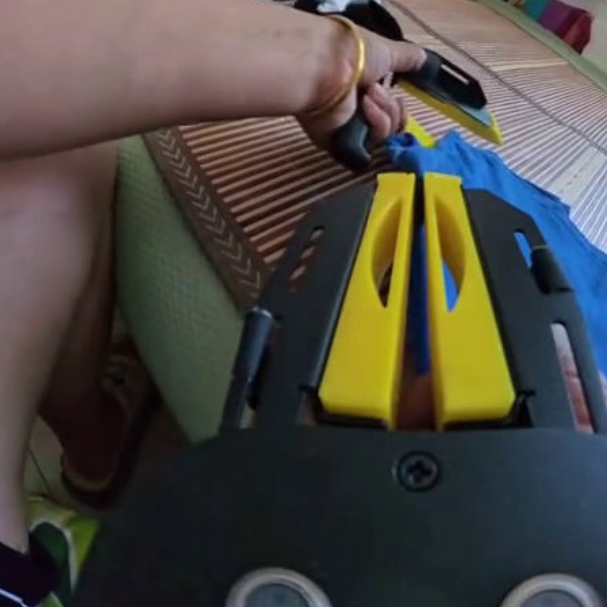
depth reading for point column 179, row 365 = 31.4 cm
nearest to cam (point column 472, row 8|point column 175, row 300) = point column 175, row 300
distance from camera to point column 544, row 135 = 55.5 cm
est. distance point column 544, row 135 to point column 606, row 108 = 62.7 cm
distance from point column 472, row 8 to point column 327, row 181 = 131.0 cm
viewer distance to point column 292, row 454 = 5.9 cm
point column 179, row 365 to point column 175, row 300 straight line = 5.3 cm
